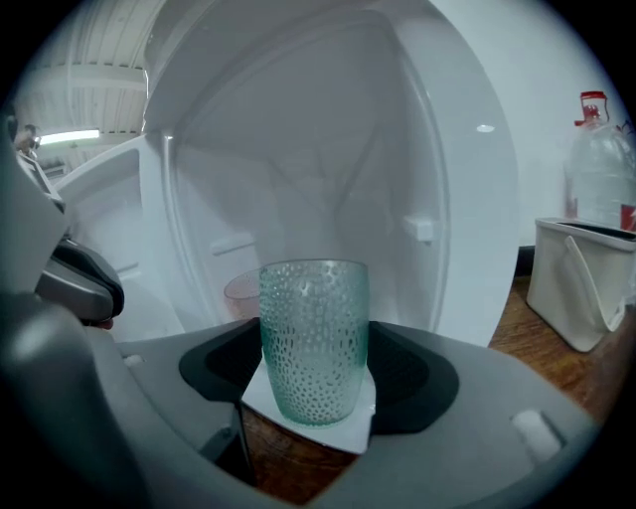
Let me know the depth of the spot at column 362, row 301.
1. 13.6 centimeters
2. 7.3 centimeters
2.
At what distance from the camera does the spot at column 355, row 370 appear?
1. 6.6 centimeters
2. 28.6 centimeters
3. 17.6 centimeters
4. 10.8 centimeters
1.
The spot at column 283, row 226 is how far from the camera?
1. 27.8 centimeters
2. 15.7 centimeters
1.
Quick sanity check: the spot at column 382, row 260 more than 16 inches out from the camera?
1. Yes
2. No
2.
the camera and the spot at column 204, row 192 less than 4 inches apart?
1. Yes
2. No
2.
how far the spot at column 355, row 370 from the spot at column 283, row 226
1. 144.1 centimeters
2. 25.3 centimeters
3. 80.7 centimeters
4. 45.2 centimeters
2.
